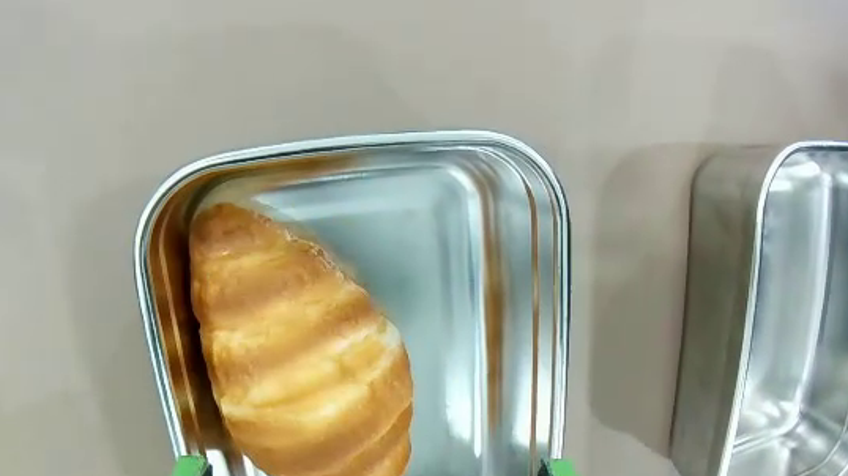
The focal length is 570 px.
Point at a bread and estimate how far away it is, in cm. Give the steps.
Pixel: (301, 369)
Edge pixels: (213, 392), (405, 349)
Span in pixels = √((405 − 213)² + (392 − 349)²) = 197 px
True span ≈ 6.6 cm
Distance = focal length × true span ÷ span in pixels = 570 × 6.6 ÷ 197 = 19.1 cm
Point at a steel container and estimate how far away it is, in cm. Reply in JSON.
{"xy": [547, 330], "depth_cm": 18.2}
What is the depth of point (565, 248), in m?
0.17
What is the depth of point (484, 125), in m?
0.21
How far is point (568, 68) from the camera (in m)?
0.20
